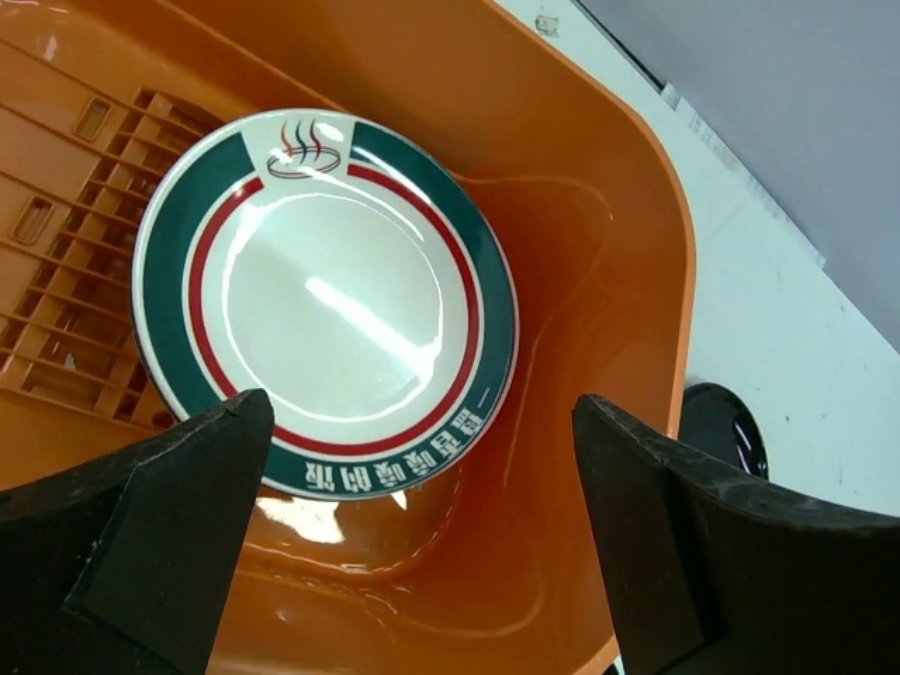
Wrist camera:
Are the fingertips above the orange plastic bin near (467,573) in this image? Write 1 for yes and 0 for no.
1

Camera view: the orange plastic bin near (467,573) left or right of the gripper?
right

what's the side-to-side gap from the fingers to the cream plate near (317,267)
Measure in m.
left 0.060 m

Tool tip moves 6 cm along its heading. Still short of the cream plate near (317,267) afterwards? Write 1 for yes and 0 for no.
1

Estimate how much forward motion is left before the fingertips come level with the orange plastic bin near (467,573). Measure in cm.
approximately 0.9 cm

